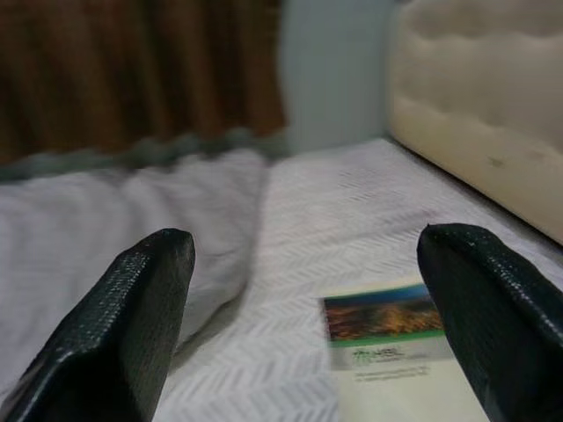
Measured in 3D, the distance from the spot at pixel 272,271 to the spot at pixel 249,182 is 34.5 cm.
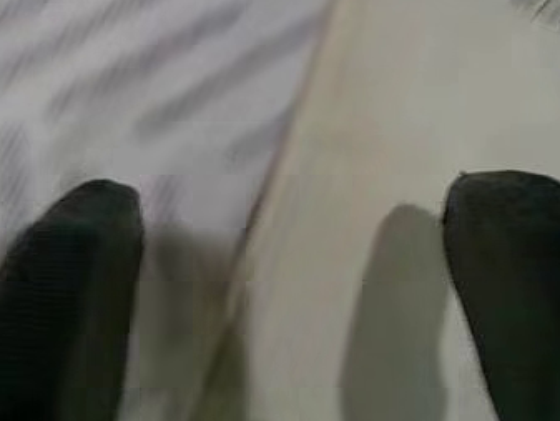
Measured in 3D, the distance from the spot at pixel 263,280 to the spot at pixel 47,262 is 5.2 cm.
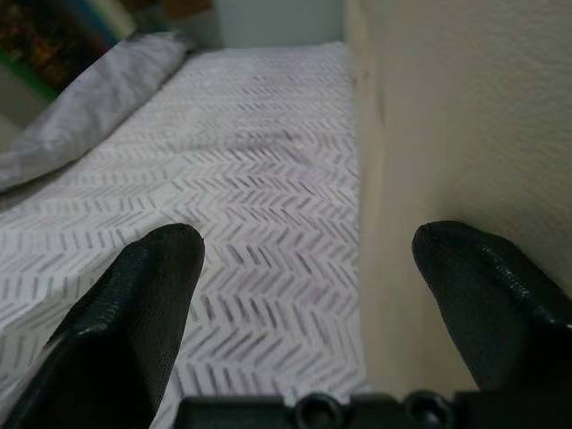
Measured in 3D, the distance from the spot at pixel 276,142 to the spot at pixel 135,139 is 25.0 cm.
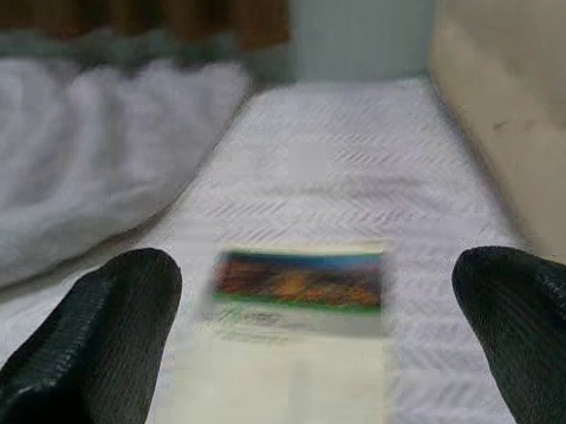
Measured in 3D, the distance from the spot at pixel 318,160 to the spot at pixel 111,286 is 73.2 cm.
